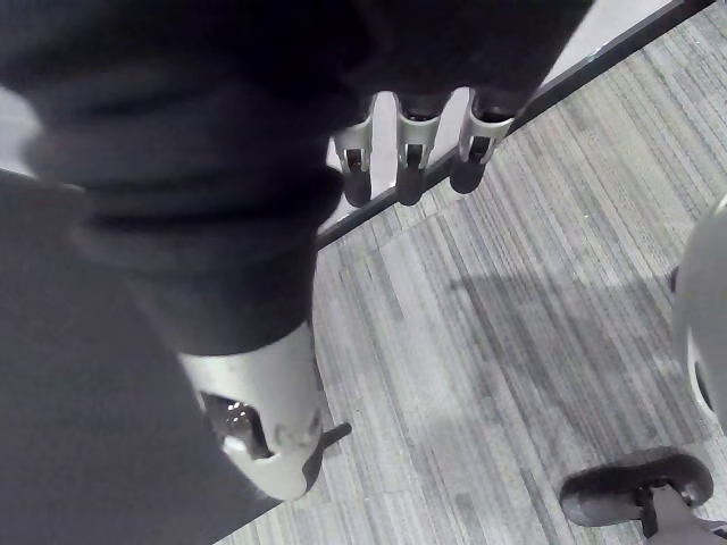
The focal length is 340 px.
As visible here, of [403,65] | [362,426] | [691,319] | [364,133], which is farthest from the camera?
[362,426]

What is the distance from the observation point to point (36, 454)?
13.03 inches

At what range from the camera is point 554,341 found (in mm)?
563

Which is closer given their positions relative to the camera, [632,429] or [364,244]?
[632,429]

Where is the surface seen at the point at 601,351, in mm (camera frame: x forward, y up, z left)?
(529, -104, -382)

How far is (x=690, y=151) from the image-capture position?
50.1cm

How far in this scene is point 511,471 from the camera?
56.9 centimetres

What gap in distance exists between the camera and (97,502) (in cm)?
35.3

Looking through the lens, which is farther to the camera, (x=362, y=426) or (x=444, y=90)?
(x=362, y=426)

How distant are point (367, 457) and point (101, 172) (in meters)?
0.77

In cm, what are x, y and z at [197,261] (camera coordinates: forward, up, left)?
(5.1, 0.3, 2.4)

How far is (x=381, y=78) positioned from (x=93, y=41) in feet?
0.14

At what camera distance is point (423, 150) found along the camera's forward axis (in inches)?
6.13

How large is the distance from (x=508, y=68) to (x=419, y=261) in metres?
0.64

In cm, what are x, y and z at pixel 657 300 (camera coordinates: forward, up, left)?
(50.3, -2.4, -44.6)

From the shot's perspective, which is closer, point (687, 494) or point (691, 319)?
point (691, 319)

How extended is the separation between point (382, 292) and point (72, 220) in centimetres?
53.1

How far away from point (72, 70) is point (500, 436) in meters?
0.68

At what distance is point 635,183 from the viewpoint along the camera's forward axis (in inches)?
20.92

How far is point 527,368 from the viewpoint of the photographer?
22.72 inches

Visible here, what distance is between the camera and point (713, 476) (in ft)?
1.46

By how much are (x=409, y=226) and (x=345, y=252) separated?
0.17 metres

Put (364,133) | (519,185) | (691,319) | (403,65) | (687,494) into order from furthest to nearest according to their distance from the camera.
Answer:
(519,185), (687,494), (691,319), (364,133), (403,65)
